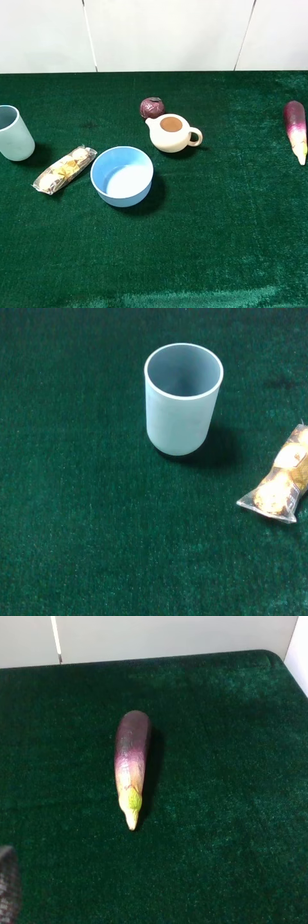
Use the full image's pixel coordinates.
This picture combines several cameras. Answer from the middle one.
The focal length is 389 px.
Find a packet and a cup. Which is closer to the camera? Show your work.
Packet: pixel (287, 475), depth ≈ 38.2 cm
Cup: pixel (182, 397), depth ≈ 34.1 cm
Compare the depths: 34.1 < 38.2
Closer to the camera: cup
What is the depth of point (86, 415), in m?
0.46
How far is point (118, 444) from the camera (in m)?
0.44
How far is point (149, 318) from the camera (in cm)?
55.9
